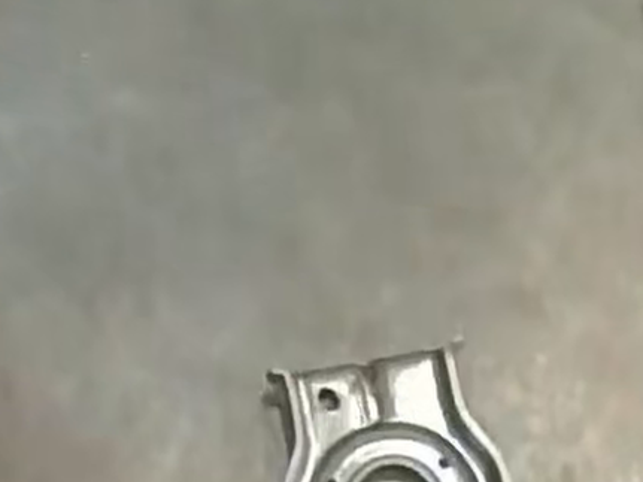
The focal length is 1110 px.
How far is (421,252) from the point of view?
570 mm

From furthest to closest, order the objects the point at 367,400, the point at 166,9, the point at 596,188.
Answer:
the point at 166,9 > the point at 596,188 > the point at 367,400

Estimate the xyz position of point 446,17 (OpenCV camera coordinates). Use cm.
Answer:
(7.2, -12.7, 64.1)

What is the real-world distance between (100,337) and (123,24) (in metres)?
0.18

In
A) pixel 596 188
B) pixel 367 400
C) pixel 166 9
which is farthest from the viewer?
pixel 166 9

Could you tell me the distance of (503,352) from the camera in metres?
0.54

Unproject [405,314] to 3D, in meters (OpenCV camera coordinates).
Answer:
(0.042, 0.037, 0.554)

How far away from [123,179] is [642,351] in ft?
0.92

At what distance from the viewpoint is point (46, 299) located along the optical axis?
1.858ft

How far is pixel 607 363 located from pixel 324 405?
0.14 m

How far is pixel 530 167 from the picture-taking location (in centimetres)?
59.5

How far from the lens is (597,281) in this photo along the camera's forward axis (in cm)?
56.0

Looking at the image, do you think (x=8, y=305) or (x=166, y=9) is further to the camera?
(x=166, y=9)

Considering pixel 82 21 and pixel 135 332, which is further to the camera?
pixel 82 21

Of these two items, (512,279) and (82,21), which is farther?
(82,21)

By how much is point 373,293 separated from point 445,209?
62 mm

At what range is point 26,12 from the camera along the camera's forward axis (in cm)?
64.2

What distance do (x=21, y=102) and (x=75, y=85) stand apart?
29 mm

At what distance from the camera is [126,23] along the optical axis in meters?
0.64

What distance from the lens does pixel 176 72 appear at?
0.62m

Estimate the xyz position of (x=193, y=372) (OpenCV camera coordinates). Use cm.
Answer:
(-6.2, 6.5, 55.1)

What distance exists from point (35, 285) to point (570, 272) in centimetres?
27.0

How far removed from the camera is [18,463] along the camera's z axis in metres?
0.53
